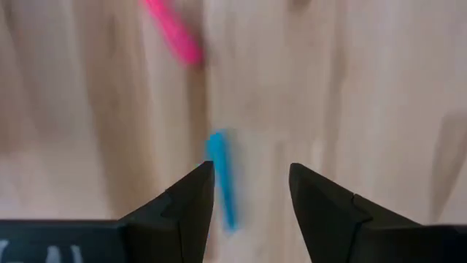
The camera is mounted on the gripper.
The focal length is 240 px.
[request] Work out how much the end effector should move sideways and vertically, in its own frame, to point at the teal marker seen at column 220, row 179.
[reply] 2.2 centimeters to the left / 4.3 centimeters down
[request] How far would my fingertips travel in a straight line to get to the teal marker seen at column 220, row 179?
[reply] 8.4 centimeters
